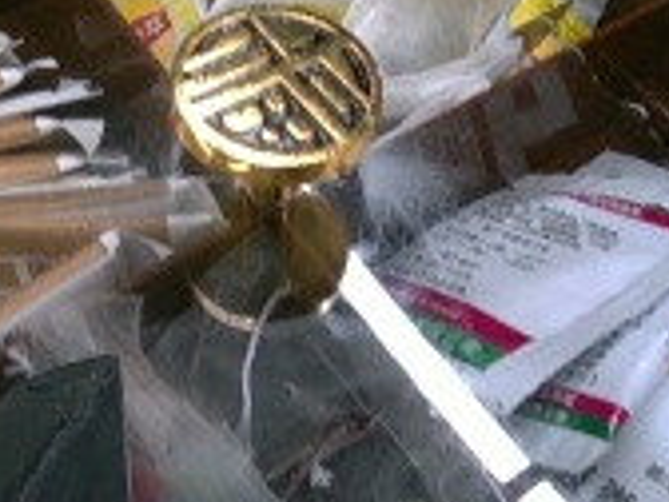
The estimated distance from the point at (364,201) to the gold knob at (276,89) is 1.9 inches.
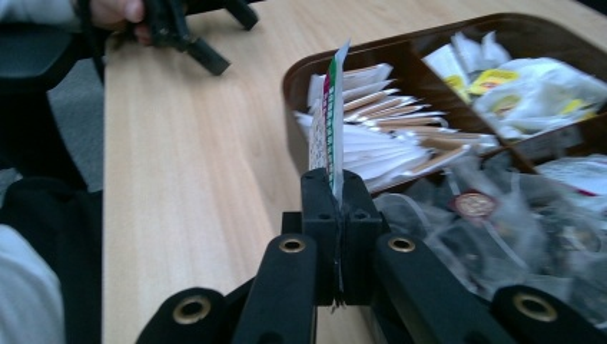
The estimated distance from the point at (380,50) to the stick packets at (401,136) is 3.7 inches.
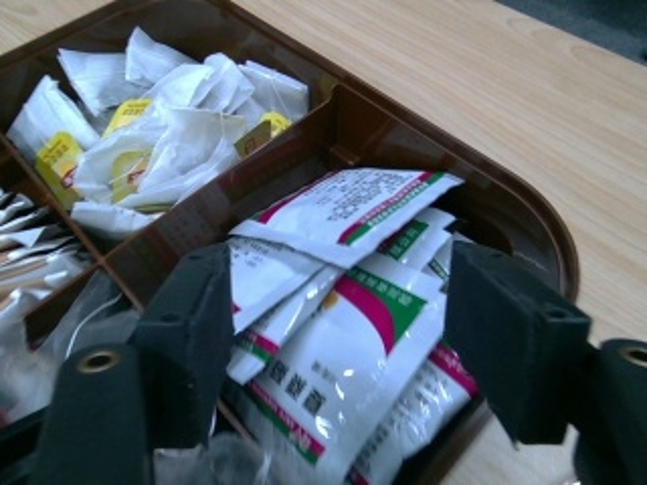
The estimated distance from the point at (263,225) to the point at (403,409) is 3.6 inches.
